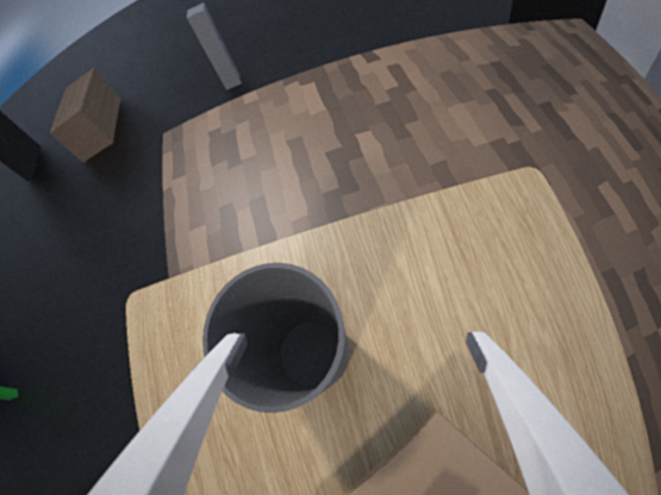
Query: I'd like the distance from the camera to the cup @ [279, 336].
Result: The camera is 26.1 cm from the cup @ [279, 336].
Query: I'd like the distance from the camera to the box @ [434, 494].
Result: The camera is 17.8 cm from the box @ [434, 494].
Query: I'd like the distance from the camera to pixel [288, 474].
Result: The camera is 23.1 cm from pixel [288, 474].
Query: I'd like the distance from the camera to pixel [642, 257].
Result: The camera is 23.3 cm from pixel [642, 257].
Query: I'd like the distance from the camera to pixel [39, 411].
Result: The camera is 123.9 cm from pixel [39, 411].
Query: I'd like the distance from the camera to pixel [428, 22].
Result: The camera is 168.8 cm from pixel [428, 22].
